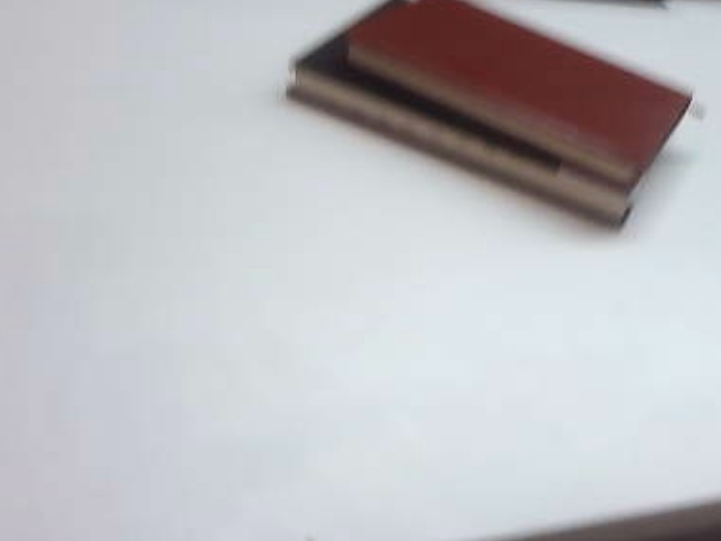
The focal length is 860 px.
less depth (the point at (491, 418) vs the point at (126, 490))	the point at (126, 490)
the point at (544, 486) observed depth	37.3cm
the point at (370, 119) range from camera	58.2cm
